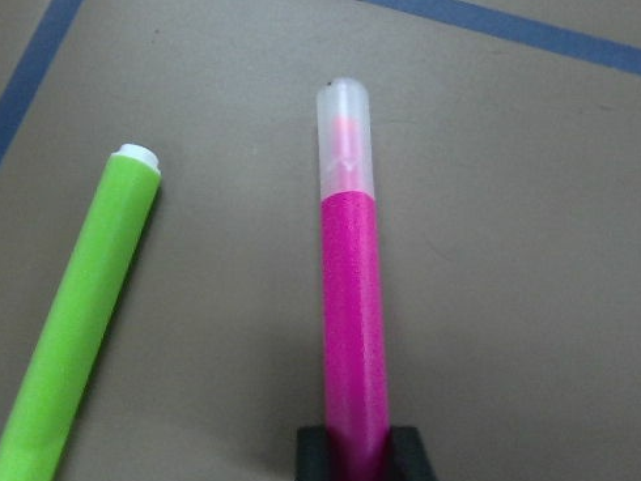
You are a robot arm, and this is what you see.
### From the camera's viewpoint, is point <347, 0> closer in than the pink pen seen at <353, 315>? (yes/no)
no

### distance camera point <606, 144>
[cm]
approximately 19.1 centimeters

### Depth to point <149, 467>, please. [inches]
approximately 6.3 inches

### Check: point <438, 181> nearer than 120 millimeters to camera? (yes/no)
no

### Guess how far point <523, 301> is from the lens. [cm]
approximately 17.6 centimeters

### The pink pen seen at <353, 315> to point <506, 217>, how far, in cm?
approximately 6.1 centimeters

